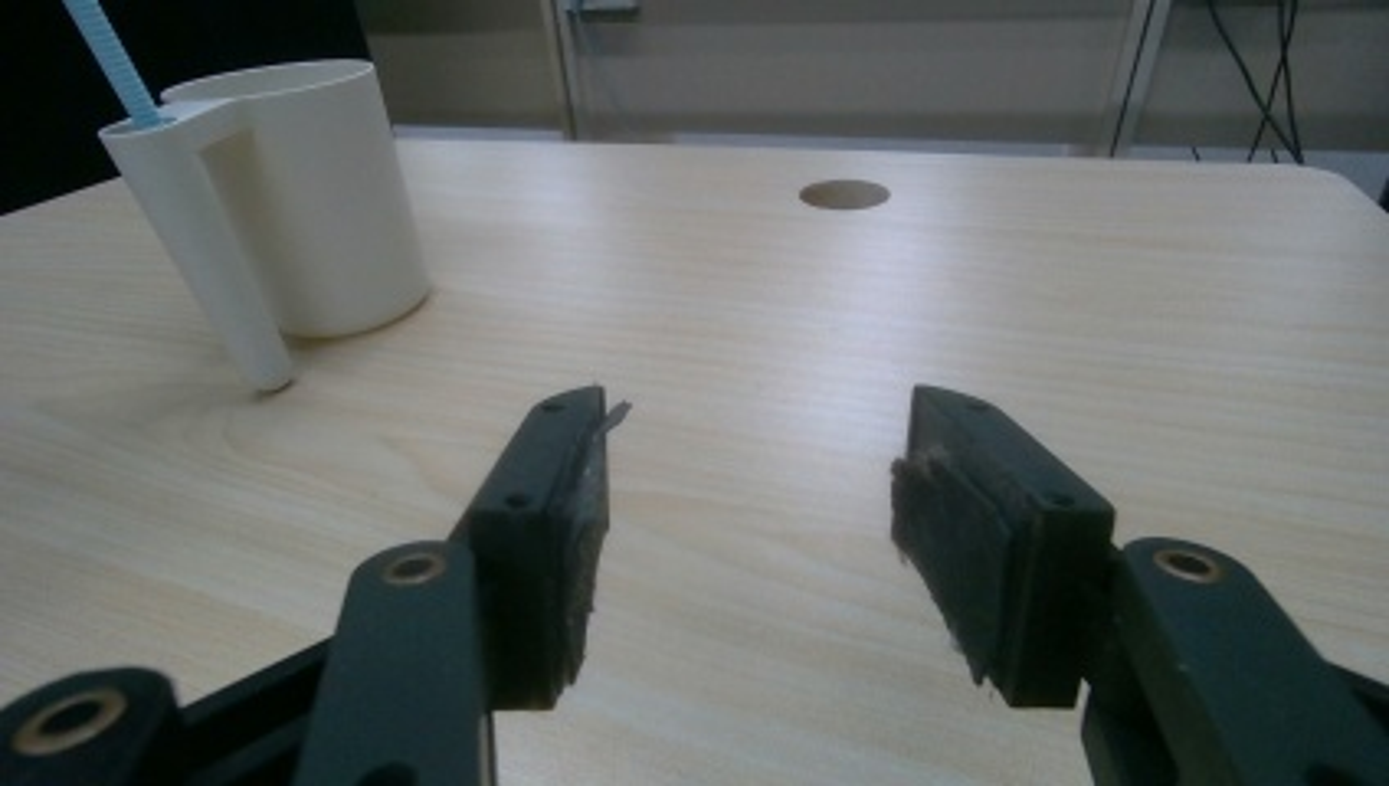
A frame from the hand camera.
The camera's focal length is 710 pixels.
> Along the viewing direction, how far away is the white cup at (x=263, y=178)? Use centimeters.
25.4
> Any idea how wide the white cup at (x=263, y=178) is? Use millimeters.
91
